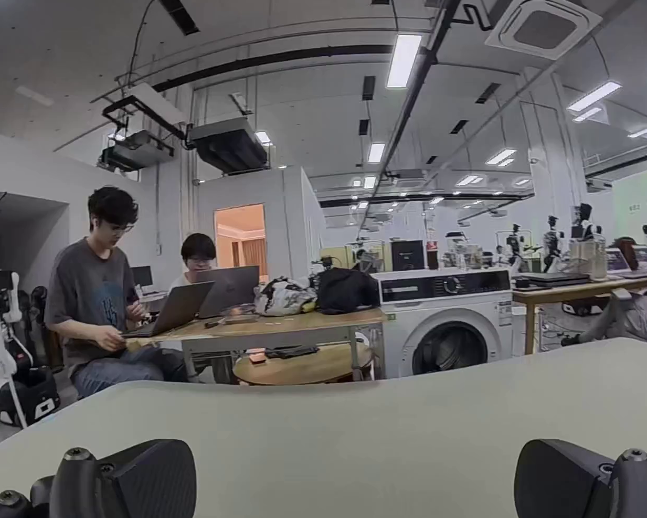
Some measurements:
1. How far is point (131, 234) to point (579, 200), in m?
8.989 m
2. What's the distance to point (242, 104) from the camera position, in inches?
257.1 in
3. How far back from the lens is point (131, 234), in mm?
4911 mm
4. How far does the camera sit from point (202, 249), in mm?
1690 mm
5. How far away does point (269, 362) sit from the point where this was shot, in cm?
157.5 cm
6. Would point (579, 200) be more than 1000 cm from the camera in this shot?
no
